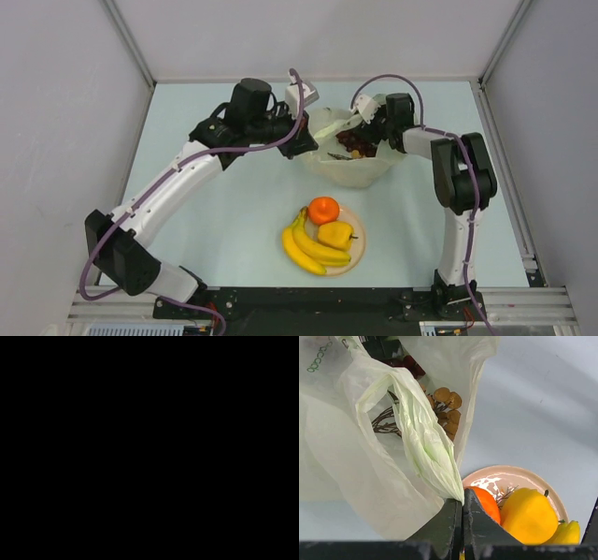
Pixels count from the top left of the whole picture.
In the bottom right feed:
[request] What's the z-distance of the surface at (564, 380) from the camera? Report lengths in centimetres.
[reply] 50.1 centimetres
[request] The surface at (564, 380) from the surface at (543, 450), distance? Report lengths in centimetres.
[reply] 14.4 centimetres
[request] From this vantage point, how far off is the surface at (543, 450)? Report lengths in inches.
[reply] 18.0 inches
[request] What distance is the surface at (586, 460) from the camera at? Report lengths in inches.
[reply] 18.3 inches
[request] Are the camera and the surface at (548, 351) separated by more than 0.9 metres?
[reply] nope
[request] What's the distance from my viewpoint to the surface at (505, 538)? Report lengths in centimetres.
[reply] 8.5 centimetres
